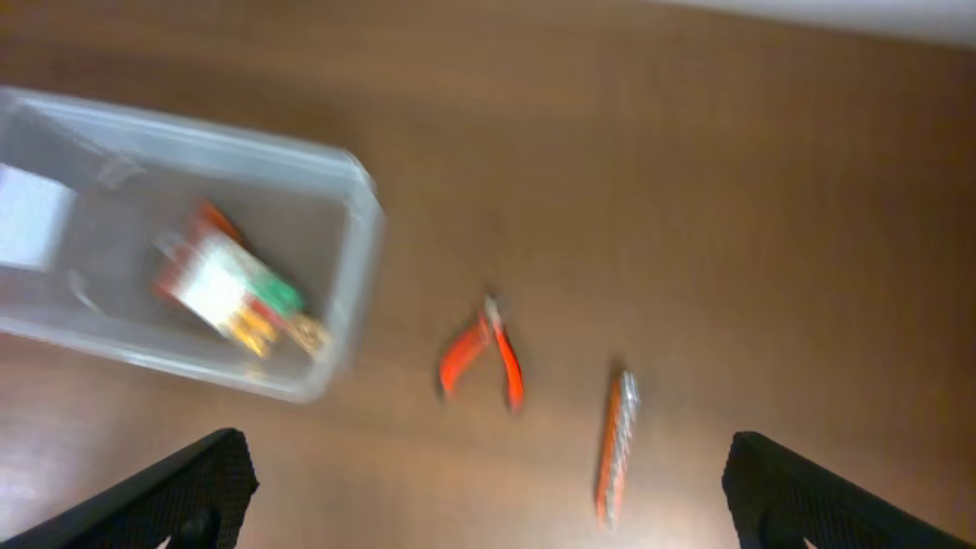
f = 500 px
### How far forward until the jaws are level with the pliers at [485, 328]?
32.8 cm

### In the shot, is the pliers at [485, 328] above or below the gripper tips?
above

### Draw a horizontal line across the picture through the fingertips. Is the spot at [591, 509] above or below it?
below

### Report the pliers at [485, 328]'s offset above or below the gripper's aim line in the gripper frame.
down 16.9 cm

